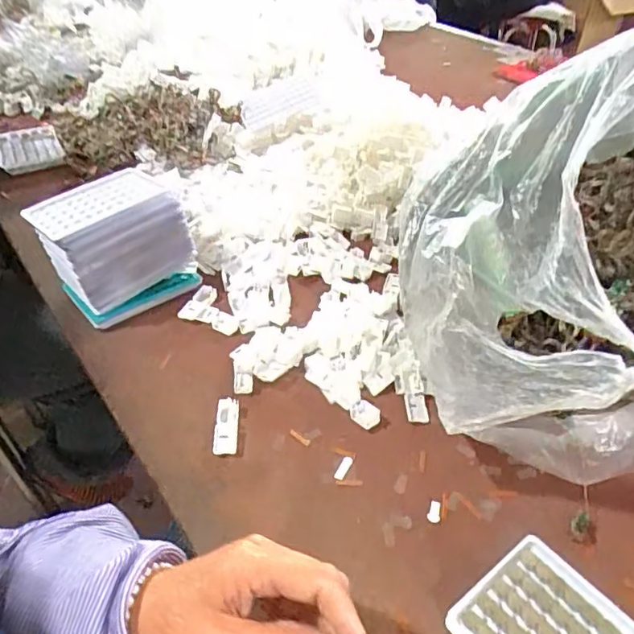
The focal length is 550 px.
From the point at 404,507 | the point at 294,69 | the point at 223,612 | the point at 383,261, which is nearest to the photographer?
the point at 223,612

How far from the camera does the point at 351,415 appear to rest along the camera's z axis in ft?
1.667

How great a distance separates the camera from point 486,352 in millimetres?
384

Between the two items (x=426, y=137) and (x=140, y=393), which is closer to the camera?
(x=140, y=393)

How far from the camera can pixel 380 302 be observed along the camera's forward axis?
60.2 cm

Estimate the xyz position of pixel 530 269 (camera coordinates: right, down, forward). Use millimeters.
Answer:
(175, -39, 456)

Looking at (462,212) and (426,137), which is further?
(426,137)

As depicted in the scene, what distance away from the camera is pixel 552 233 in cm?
45.0

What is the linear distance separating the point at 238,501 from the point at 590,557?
26.9cm

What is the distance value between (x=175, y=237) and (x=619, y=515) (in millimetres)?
493

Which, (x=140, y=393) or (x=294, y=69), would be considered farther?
(x=294, y=69)

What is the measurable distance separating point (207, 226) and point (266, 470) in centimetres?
39.7

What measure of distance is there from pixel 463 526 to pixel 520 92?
394 mm

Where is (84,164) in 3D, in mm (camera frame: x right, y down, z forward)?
(-372, -243, 886)

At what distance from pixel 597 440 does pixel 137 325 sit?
0.459 metres

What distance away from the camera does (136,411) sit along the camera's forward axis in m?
0.511

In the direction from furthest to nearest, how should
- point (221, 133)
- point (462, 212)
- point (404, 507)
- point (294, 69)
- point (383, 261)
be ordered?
1. point (294, 69)
2. point (221, 133)
3. point (383, 261)
4. point (462, 212)
5. point (404, 507)

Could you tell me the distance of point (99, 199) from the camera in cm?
58.6

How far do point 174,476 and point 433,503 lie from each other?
214mm

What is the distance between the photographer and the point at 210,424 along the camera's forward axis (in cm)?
50.2

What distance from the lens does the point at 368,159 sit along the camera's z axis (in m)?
0.787

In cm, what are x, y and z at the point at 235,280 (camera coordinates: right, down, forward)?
(-9.6, -4.3, 65.3)

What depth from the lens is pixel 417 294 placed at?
50.8 cm
